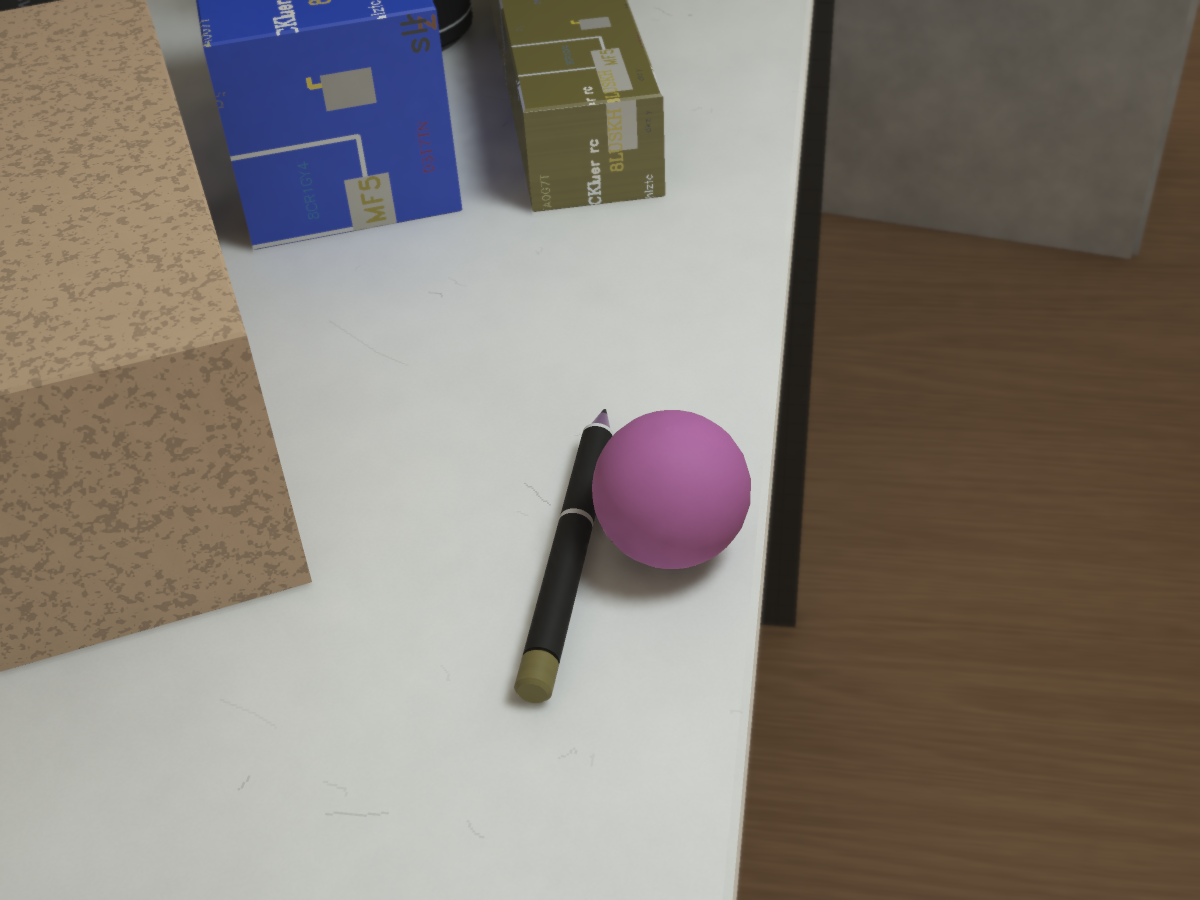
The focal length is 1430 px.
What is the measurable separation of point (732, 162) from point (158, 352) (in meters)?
0.262

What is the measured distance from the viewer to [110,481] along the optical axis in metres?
0.327

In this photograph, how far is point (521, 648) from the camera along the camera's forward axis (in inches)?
13.74

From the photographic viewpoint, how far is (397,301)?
1.511 ft

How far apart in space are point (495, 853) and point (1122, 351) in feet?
4.476

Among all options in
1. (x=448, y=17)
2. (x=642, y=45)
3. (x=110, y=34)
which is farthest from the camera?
(x=448, y=17)

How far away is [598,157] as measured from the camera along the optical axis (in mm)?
485

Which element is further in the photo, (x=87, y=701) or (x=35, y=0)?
(x=35, y=0)

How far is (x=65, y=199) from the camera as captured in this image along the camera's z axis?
361 mm

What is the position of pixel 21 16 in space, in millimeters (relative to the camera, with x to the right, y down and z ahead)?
(-180, -135, 445)

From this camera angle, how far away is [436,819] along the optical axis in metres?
0.314

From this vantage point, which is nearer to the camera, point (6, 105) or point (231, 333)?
point (231, 333)

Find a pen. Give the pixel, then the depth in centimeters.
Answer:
(562, 571), 35.5 centimeters

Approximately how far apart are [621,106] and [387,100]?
77mm

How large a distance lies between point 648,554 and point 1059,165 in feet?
4.580

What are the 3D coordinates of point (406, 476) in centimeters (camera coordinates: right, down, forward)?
(-5.4, 0.7, 39.8)

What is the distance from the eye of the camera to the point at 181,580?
352mm

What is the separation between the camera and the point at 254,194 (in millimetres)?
473
